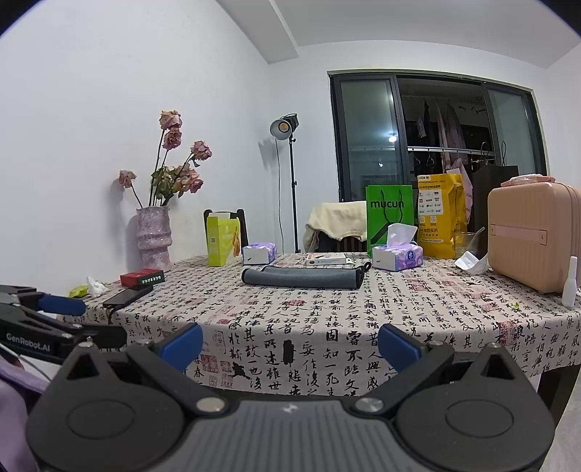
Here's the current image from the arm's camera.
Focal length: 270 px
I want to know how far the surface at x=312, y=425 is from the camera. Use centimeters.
4.9
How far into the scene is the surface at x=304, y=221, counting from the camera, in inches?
91.9
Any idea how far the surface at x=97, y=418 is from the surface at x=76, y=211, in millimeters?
866
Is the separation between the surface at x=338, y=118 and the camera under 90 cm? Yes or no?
no
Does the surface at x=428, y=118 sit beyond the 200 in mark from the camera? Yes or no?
no
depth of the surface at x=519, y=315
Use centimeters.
32.7
